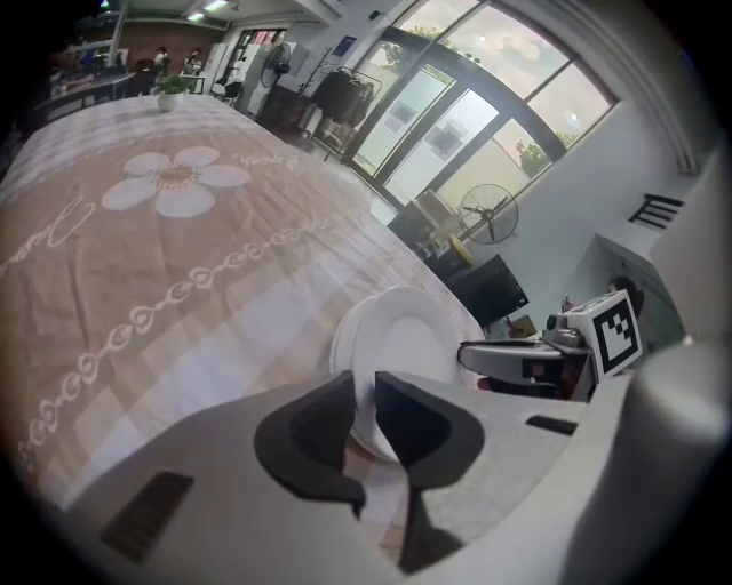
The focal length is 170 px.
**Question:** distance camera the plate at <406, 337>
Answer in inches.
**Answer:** 5.7 in

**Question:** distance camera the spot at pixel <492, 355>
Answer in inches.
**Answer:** 5.1 in

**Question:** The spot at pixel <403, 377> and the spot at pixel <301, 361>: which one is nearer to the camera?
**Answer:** the spot at pixel <403, 377>

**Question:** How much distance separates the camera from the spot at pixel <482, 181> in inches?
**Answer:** 79.8 in

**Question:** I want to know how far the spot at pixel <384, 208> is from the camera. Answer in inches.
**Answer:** 106.7 in

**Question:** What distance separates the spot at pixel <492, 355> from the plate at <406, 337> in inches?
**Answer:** 3.3 in

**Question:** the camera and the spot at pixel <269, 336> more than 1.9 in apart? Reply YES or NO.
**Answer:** YES

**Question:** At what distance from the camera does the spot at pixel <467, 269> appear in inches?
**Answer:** 79.3 in

